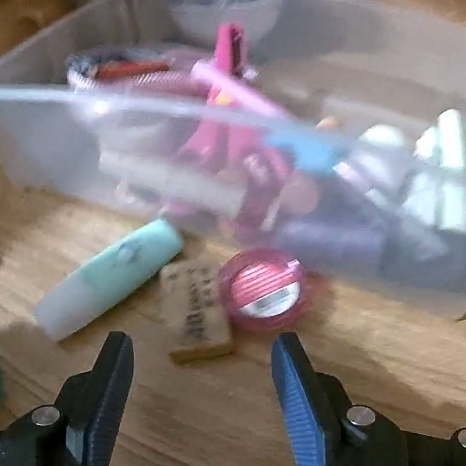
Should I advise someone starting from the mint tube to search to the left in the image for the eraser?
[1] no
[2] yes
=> 1
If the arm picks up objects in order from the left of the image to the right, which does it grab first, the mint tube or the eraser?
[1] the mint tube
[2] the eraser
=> 1
